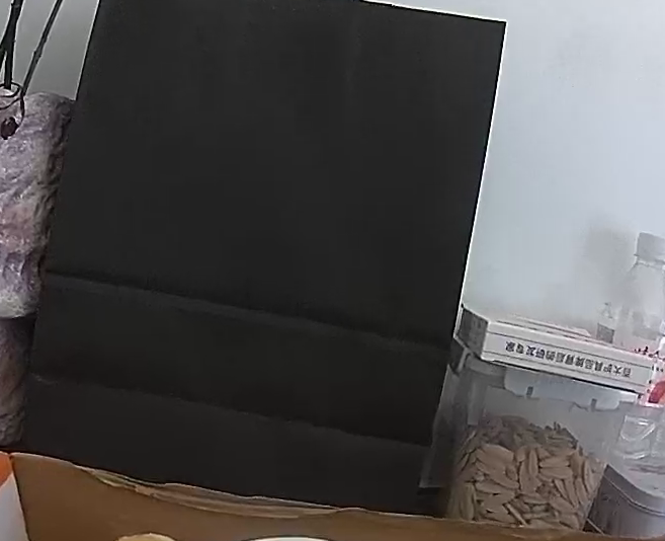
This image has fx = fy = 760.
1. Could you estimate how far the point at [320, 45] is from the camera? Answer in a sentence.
The z-distance from the camera to the point at [320, 45] is 449 mm.
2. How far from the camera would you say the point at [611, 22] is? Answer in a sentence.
The image puts the point at [611, 22] at a depth of 554 mm.
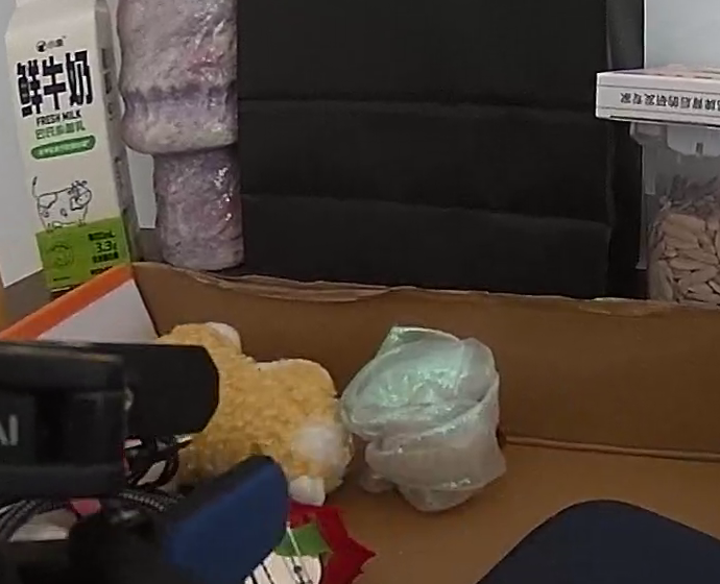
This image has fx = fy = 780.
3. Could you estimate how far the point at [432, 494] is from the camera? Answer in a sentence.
The z-distance from the camera to the point at [432, 494] is 281 mm.
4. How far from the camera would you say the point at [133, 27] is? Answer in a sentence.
The image puts the point at [133, 27] at a depth of 519 mm.
